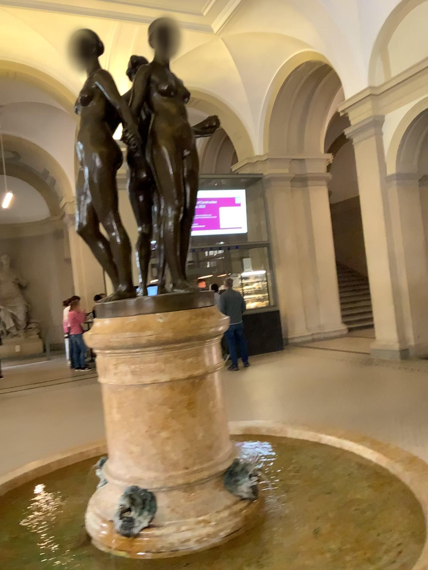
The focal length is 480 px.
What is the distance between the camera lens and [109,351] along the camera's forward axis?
158 cm

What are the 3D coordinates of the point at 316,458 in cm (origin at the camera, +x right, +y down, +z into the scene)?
(46, 80, 217)

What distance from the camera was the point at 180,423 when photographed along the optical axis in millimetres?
1577

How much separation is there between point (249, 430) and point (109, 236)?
1.43 meters

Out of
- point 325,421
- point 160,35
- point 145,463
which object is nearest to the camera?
point 145,463

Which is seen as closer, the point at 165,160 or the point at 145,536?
the point at 145,536

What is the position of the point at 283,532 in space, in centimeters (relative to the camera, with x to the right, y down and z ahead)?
(24, 88, 167)

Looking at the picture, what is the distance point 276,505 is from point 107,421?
0.73 m

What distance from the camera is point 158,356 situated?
1.56 m

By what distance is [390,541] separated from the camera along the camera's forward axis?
152 cm

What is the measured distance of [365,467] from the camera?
198cm

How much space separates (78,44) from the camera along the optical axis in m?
1.67

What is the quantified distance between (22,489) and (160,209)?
153 centimetres

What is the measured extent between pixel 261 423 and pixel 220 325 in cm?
115

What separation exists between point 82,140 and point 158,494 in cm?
121

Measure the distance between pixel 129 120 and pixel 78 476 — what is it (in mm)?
1791

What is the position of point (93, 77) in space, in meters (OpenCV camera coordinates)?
(-0.43, -0.72, 1.68)

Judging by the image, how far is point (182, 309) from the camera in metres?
1.60

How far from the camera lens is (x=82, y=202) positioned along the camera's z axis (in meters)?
1.69

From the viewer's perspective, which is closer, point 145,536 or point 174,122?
point 145,536

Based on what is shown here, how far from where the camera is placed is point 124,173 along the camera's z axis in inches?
67.7

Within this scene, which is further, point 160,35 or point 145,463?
point 160,35

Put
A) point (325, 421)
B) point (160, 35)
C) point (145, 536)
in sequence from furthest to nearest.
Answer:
point (325, 421)
point (160, 35)
point (145, 536)
